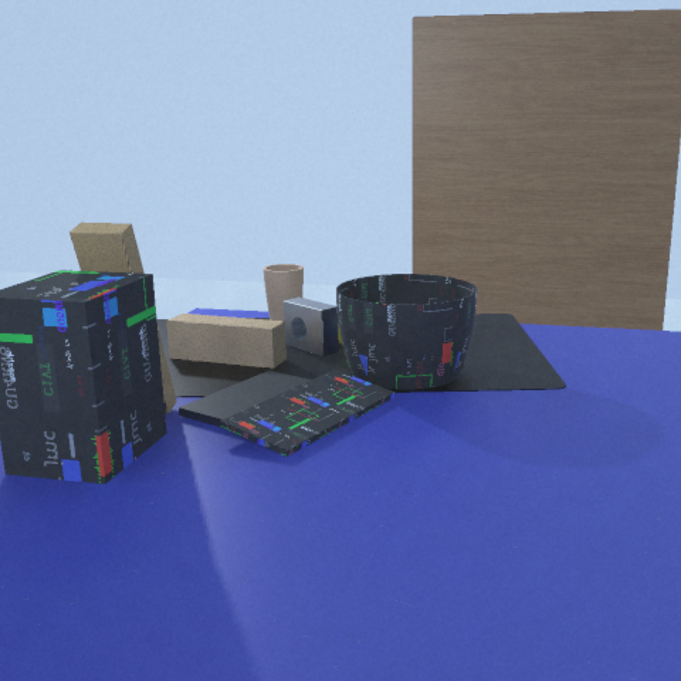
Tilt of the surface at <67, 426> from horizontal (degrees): 90
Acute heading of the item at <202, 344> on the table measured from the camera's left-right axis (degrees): 21
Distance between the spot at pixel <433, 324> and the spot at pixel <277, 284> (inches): 12
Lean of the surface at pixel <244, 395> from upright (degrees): 90
